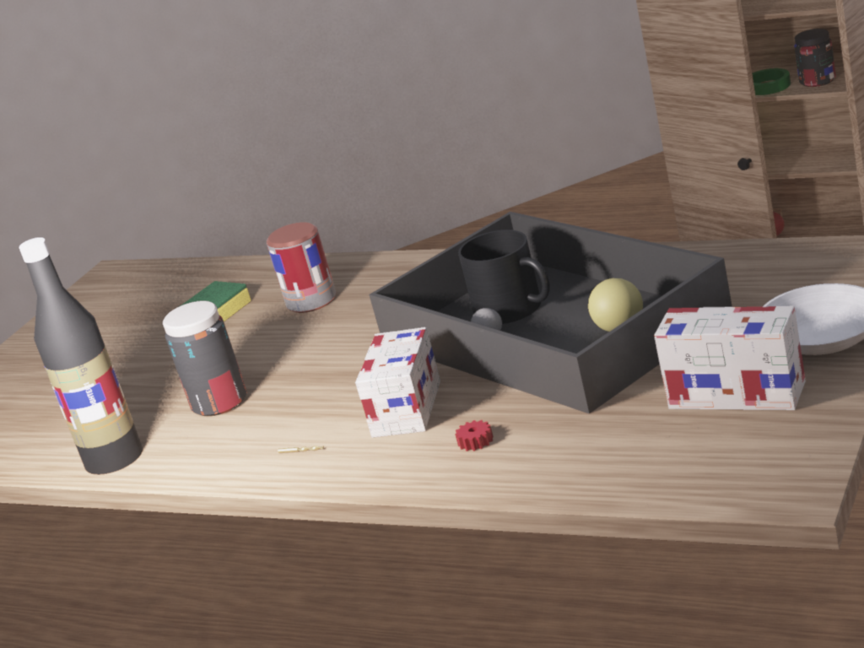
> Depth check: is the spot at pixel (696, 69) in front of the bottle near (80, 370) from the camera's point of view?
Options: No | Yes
No
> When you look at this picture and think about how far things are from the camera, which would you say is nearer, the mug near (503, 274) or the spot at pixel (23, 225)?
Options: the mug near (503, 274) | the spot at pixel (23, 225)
the mug near (503, 274)
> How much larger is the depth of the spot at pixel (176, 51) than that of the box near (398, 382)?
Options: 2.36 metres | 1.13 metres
2.36 metres
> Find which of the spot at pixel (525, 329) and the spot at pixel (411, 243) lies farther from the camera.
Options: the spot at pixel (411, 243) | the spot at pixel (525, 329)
the spot at pixel (411, 243)
